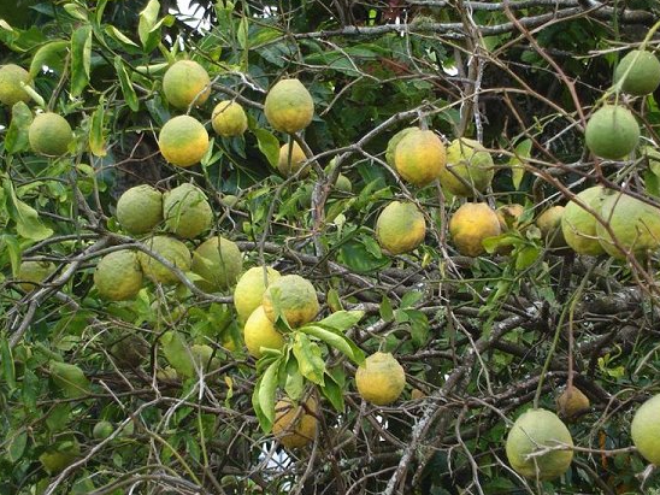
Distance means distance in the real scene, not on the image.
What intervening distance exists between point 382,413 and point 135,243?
89cm

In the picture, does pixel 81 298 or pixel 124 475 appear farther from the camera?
pixel 81 298

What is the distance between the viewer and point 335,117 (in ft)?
12.8

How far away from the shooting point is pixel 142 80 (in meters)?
2.27

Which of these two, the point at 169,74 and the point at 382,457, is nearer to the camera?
the point at 169,74

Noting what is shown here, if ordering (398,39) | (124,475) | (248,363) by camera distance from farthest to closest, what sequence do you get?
(398,39)
(248,363)
(124,475)

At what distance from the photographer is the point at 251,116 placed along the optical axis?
2287 mm

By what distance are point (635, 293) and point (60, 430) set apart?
134 centimetres

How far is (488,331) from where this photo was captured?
2257 mm

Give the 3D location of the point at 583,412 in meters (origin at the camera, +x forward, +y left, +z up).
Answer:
(2.26, -0.51, -0.33)

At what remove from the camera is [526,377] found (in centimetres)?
266

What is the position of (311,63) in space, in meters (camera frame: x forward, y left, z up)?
(3.48, 0.06, 0.58)

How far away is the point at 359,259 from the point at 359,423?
0.34 meters

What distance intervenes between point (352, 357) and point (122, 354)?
1256mm

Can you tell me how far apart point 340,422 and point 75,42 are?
1.12m

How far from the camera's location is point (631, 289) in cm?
254

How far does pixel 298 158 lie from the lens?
2.51 meters

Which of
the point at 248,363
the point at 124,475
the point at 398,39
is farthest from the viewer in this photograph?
the point at 398,39

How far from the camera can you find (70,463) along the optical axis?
2562mm

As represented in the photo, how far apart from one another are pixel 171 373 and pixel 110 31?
965 mm

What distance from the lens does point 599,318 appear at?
2.48 m

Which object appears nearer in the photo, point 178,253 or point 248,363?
point 178,253

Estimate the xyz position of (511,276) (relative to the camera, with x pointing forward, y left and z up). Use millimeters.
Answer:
(2247, -366, -58)
